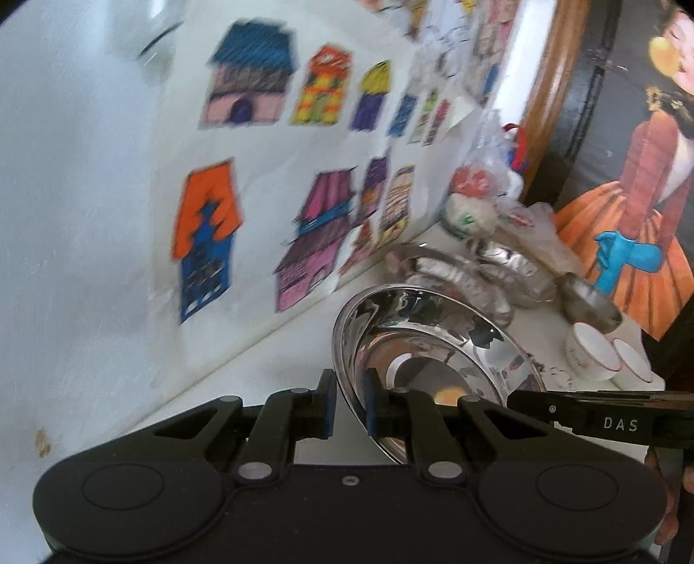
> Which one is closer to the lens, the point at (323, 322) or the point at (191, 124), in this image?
I'd say the point at (191, 124).
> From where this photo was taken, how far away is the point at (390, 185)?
Looks like 31.2 cm.
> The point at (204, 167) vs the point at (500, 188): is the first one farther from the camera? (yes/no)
No
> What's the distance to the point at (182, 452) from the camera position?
It's roughly 6.1 cm from the lens.
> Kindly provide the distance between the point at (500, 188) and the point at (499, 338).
About 42.6 cm, straight-line.
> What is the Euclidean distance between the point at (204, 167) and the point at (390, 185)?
About 22.4 cm apart.
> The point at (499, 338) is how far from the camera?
Roughly 23.0 cm.
